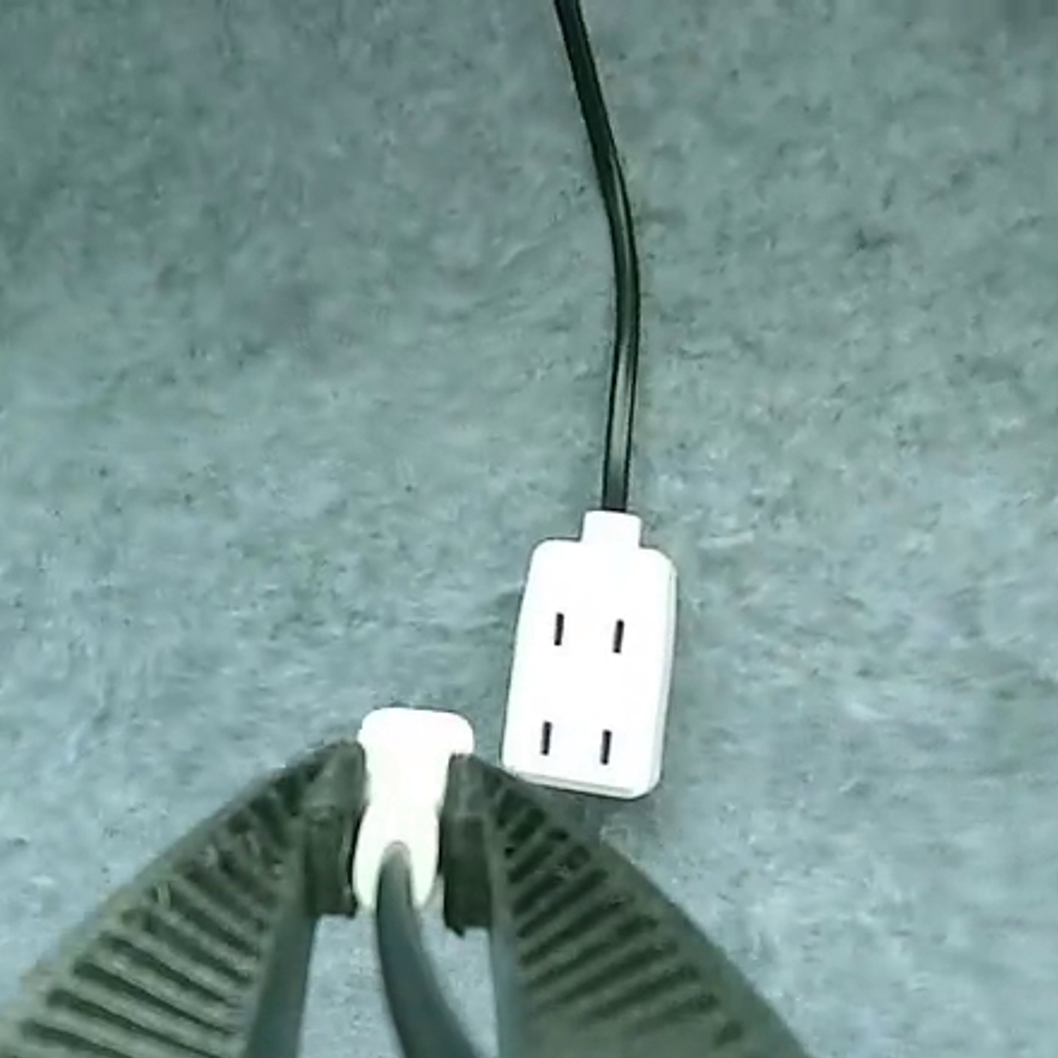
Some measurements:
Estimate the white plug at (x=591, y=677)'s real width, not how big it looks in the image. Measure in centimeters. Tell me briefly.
3.1 cm
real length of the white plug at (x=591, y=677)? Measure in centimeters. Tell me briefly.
Best guess, 5.6 cm.
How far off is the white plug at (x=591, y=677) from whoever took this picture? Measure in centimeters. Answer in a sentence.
It's roughly 21.2 cm from the lens.
